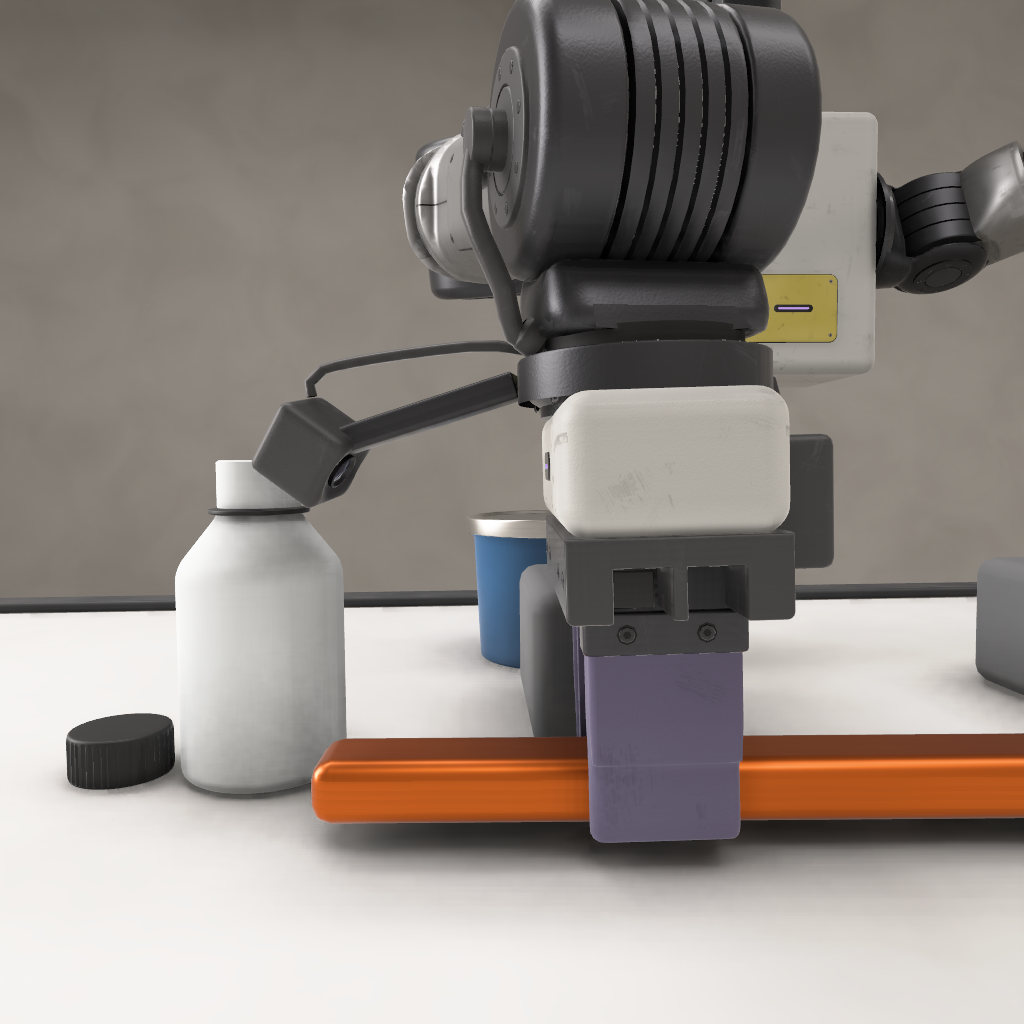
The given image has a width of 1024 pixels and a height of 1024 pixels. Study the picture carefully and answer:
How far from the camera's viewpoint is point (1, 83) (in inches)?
125.03

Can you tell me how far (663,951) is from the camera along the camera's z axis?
18.1 centimetres

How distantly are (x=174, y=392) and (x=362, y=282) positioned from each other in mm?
855

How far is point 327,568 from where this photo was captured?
281 millimetres

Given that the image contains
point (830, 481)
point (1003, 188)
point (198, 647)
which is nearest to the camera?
point (830, 481)

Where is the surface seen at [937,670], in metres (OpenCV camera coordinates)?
(0.216, 0.080, 0.423)

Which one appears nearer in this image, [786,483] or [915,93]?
[786,483]

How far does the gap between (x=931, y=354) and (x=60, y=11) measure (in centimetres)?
366.1

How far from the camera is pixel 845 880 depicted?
0.693ft

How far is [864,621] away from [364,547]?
289.9 cm

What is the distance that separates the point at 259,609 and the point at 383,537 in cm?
310.1

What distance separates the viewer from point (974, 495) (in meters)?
3.431

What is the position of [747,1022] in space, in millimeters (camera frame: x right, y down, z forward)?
(45, 97, 158)

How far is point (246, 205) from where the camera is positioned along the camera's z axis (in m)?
3.240

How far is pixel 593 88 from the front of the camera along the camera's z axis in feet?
0.621

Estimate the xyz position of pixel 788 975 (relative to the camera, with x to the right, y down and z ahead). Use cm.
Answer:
(5.7, 9.6, 17.2)

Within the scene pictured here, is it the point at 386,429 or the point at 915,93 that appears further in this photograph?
the point at 915,93

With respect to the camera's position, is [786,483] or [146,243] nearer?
[786,483]

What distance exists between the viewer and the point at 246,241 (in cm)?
324.8

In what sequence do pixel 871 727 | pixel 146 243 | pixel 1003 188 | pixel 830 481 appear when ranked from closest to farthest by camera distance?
pixel 830 481
pixel 871 727
pixel 1003 188
pixel 146 243

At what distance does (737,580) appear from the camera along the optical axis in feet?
0.649

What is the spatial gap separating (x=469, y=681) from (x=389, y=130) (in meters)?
3.276

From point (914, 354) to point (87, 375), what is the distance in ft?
10.825
